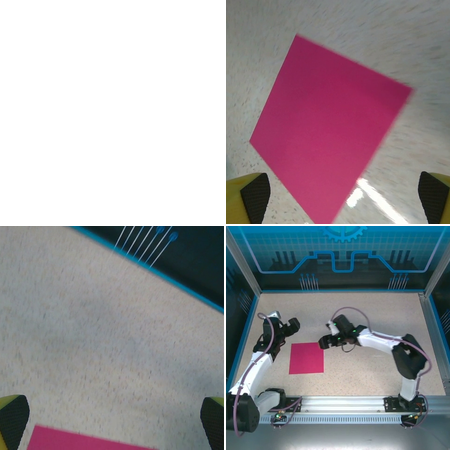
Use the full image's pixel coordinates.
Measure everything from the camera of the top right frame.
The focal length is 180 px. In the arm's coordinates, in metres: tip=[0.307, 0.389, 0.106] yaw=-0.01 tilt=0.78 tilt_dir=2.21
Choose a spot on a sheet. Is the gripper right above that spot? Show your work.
Sheet: at (326, 126)
Spot straight below the gripper: (395, 161)
Gap right in the image ≈ -0.080 m
Gap up in the image ≈ 0.037 m
Image right, in the arm's axes = (cos(yaw), sin(yaw)) = (cos(-0.01), sin(-0.01)) = (1.000, -0.010)
Image up, in the arm's axes = (-sin(yaw), cos(yaw)) = (0.010, 1.000)
Move = gap right · image right + gap up · image up = -0.080 · (1.000, -0.010) + 0.037 · (0.010, 1.000) = (-0.080, 0.038) m
New position = tip + move = (0.307, 0.389) + (-0.080, 0.038) = (0.227, 0.427) m
Length of the move = √((-0.080)² + 0.038²) = 0.089 m
Lined up (within 0.02 m)? 0.089 ≥ 0.02, so no
